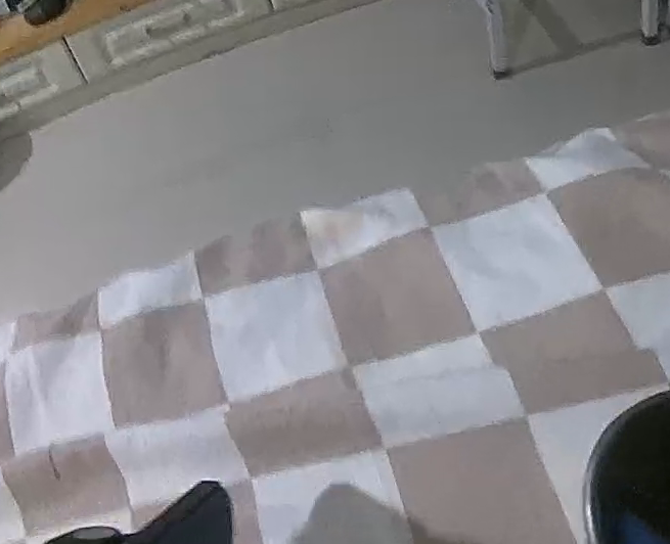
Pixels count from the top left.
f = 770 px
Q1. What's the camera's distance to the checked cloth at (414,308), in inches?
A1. 9.1 inches.

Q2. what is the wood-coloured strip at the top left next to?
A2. It's next to pale panels with a raised geometric pattern.

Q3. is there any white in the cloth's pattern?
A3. Yes, some of its squares are white.

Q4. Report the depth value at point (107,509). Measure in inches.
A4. 8.4 inches.

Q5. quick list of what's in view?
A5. Checked cloth, dark round object, black gripper part, pale legs, patterned panels

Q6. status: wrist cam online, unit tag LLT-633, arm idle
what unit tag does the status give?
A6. LLT-633

